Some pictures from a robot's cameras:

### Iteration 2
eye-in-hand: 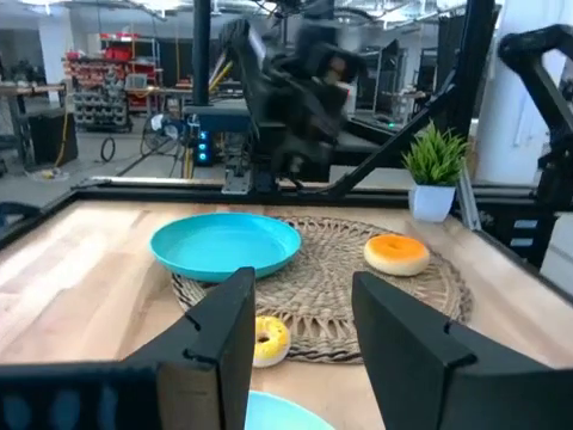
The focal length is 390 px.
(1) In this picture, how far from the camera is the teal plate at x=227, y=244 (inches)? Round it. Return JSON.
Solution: {"estimate_in": 20}
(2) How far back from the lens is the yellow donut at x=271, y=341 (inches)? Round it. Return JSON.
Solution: {"estimate_in": 12}
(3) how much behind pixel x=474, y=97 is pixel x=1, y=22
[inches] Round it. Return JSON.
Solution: {"estimate_in": 118}

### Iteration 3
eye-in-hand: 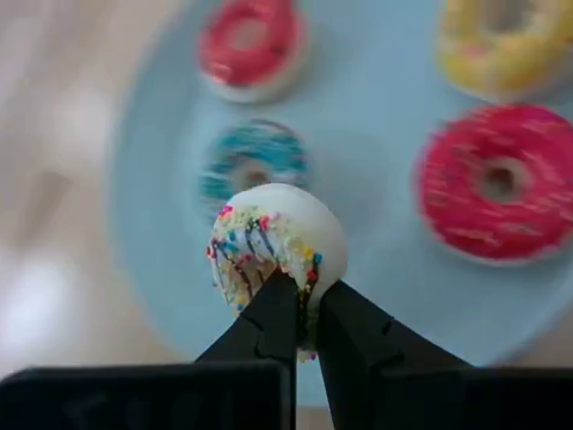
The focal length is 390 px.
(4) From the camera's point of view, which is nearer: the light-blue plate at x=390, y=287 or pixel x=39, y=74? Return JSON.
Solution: {"estimate": "light-blue plate at x=390, y=287"}
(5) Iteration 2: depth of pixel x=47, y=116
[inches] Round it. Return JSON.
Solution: {"estimate_in": 130}
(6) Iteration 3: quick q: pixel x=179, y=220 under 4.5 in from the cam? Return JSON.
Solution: {"estimate": false}
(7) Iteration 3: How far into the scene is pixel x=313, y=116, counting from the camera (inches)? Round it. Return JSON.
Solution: {"estimate_in": 7}
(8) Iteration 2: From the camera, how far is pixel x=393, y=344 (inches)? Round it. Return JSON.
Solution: {"estimate_in": 3}
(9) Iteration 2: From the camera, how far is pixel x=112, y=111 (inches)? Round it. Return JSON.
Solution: {"estimate_in": 158}
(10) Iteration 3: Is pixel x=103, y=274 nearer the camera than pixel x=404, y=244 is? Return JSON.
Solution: {"estimate": false}
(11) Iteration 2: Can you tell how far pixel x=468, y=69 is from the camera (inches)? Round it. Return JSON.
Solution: {"estimate_in": 26}
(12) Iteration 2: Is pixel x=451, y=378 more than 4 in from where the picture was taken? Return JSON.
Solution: {"estimate": false}
